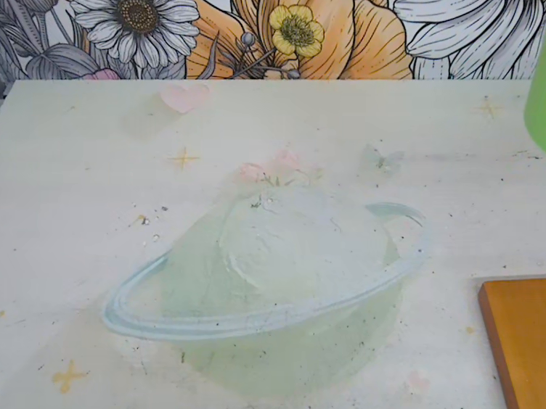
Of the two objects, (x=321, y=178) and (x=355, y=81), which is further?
(x=355, y=81)

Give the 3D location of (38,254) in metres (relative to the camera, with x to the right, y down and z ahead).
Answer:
(-0.189, 0.042, 0.441)

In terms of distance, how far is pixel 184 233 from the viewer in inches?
17.43

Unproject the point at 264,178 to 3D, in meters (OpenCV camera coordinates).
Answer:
(-0.005, -0.022, 0.479)

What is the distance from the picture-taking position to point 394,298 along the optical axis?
1.242ft

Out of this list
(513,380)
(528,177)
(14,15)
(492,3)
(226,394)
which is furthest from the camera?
(14,15)

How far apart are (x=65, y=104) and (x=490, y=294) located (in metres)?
0.468

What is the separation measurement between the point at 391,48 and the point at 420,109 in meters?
0.082

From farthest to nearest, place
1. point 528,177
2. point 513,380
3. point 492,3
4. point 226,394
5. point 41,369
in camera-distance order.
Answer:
point 492,3 → point 528,177 → point 41,369 → point 226,394 → point 513,380

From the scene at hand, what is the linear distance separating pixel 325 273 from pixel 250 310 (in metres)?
0.067

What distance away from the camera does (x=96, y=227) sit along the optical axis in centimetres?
45.6

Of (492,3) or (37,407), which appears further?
(492,3)

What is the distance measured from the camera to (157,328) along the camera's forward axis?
38.3cm

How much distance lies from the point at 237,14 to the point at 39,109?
0.745 ft

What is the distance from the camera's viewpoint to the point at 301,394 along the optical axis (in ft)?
1.102

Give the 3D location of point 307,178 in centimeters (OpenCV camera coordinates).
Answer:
(3.6, -2.2, 47.5)

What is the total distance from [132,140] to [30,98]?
0.136m

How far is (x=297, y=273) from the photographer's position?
40.3cm

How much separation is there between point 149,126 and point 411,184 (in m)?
0.273

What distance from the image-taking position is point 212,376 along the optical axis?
13.88 inches

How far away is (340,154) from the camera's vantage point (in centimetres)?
49.2

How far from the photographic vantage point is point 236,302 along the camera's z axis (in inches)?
15.40

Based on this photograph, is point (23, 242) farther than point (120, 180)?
No
